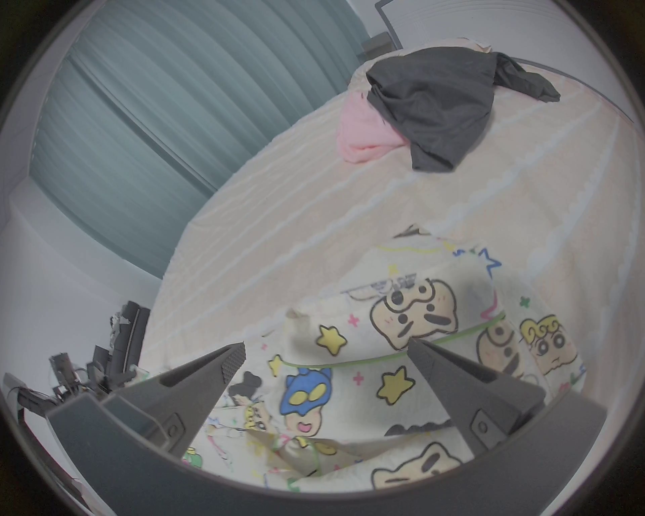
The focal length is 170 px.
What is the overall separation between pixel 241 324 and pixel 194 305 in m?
0.21

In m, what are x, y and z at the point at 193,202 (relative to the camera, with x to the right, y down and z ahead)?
(-1.142, -0.498, 1.292)

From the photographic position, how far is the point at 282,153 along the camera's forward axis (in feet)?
1.84

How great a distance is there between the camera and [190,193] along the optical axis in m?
1.23

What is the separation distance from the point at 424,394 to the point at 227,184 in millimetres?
1173

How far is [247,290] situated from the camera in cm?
24.1

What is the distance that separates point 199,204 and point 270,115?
96.4cm

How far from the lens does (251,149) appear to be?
1.14 metres

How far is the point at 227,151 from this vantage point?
3.614 ft

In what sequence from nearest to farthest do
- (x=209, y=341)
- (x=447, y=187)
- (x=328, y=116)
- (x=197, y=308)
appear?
(x=447, y=187), (x=209, y=341), (x=197, y=308), (x=328, y=116)

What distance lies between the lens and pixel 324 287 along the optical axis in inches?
6.78

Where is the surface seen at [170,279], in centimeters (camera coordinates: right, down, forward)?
(-68.5, 9.4, 63.0)

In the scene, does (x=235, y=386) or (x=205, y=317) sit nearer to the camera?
(x=235, y=386)

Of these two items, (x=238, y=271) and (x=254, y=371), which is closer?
(x=254, y=371)

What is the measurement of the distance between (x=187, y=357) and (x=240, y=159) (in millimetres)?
1387

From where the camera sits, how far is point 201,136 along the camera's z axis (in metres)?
0.95

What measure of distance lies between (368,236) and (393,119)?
0.18 metres

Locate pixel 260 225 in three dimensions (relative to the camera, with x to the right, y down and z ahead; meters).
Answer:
(-0.121, -0.065, 0.327)

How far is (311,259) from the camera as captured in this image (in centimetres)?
20.1

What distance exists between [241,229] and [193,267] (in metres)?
0.25

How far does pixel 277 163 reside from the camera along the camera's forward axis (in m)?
0.51

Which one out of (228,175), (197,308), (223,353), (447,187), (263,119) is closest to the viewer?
(223,353)
